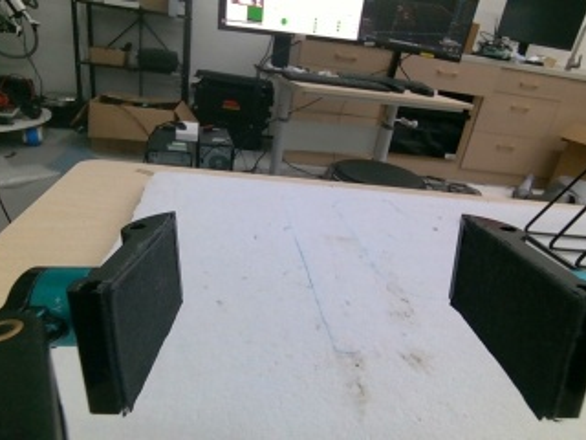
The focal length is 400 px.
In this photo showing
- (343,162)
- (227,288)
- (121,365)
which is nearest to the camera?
(121,365)

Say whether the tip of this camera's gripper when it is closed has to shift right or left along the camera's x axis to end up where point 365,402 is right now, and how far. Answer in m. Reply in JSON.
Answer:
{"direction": "right", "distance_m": 0.028}

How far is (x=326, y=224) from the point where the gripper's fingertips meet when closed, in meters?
0.246

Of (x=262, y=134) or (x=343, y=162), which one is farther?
(x=262, y=134)

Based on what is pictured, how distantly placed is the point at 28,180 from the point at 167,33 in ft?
5.351

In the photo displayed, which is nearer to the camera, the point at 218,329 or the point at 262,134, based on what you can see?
the point at 218,329

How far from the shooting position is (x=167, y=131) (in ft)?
5.376

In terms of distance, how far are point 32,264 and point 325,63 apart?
2.541 m

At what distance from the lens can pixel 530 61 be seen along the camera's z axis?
9.813 feet

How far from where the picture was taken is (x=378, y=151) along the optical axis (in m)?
2.138

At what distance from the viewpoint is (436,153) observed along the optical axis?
295.9 centimetres

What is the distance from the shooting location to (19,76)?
8.868ft

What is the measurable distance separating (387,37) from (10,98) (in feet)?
7.546

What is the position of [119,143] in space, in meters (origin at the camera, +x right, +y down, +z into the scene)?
(-1.073, -0.470, 2.415)

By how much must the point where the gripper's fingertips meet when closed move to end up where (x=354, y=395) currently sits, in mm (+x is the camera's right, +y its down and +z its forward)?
(23, 75, 74)

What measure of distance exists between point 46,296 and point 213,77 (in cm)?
286.8

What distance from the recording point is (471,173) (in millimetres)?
3038

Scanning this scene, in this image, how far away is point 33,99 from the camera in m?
2.607

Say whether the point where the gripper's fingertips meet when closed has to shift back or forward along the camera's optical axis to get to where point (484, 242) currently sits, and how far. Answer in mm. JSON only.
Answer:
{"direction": "back", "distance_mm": 19}

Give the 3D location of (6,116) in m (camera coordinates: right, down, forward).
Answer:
(-1.671, -0.603, 2.236)

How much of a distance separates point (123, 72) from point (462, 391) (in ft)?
10.779

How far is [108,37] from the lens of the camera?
292.2 cm

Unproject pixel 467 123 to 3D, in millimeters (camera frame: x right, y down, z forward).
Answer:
(1250, -689, 2882)

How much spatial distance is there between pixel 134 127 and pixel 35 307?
252.4cm

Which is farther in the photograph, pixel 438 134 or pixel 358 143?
pixel 438 134

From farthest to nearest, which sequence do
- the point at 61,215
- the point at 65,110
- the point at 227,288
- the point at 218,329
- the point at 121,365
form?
the point at 65,110
the point at 61,215
the point at 227,288
the point at 218,329
the point at 121,365

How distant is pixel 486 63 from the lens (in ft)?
8.744
